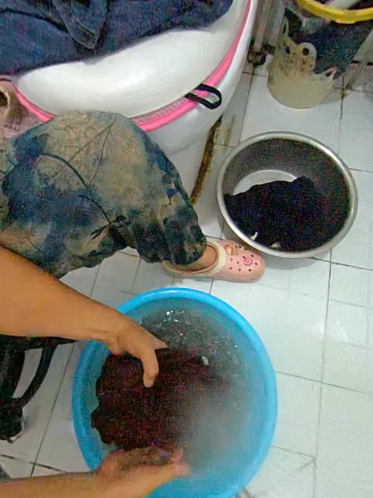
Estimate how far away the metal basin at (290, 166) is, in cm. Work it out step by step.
Opposite edges: (215, 195), (357, 195)
Actual size ≈ 38.2 cm
Size in the image = 357 - 215 = 142 px
Focal length ≈ 250 px
Distance = focal length × actual size / size in the image = 250 × 38.2 / 142 = 67.3 cm
